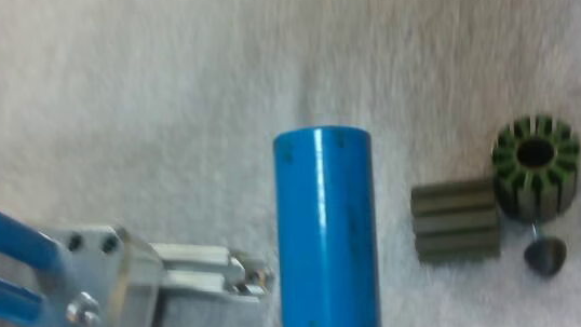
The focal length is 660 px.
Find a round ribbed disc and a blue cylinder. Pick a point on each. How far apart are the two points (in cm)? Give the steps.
Round ribbed disc: pixel (536, 153), depth ≈ 31.6 cm
Blue cylinder: pixel (326, 231), depth ≈ 9.7 cm
Gap across the image ≈ 11.4 cm
Depth gap = 31.6 - 9.7 = 21.9 cm
Distance = sqrt(gap across the image^2 + depth gap^2) = sqrt(11.4^2 + 21.9^2) = 24.7 cm
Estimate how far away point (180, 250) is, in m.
0.38
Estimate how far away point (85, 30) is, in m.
0.49
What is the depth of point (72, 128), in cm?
46.1
